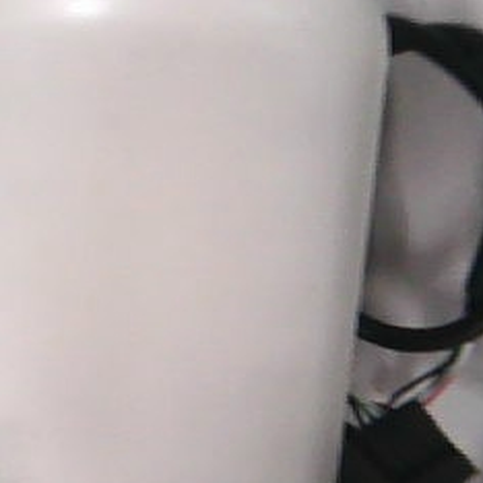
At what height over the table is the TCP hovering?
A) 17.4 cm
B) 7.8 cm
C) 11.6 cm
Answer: B
